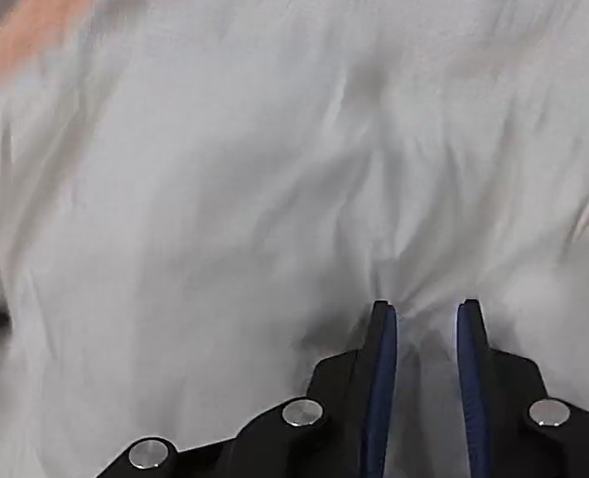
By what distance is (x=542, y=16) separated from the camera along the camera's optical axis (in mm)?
194

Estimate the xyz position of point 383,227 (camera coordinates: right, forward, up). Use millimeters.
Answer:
(28, 159, 4)

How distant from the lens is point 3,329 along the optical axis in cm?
21.4

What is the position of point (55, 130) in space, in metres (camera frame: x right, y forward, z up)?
(-0.141, 0.268, 0.056)

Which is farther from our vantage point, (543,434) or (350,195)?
(350,195)

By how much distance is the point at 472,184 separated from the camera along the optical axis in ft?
0.509

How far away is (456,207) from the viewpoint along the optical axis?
0.502 feet

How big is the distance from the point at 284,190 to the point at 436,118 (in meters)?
0.061

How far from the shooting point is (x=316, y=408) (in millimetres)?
83

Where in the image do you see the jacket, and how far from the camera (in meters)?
[509,108], 0.168 meters

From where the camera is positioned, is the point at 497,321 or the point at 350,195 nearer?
the point at 497,321

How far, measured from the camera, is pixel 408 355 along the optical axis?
0.450 feet

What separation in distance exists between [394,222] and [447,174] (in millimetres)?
24

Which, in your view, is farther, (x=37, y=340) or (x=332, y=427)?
(x=37, y=340)

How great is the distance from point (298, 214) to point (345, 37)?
0.320 ft

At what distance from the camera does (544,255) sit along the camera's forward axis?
0.448 feet

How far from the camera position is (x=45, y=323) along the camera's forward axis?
0.203 metres
